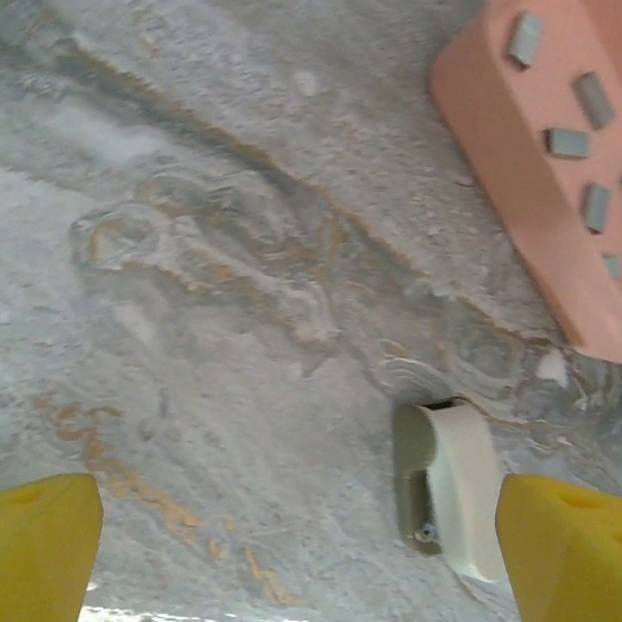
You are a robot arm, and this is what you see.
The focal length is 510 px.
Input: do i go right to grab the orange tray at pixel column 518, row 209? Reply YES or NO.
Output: YES
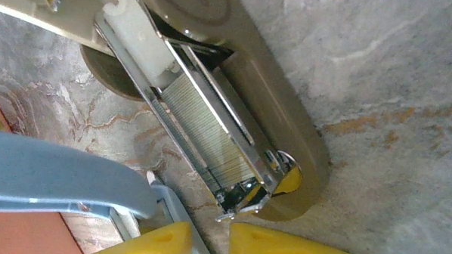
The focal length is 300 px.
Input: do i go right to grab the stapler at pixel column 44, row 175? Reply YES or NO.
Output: NO
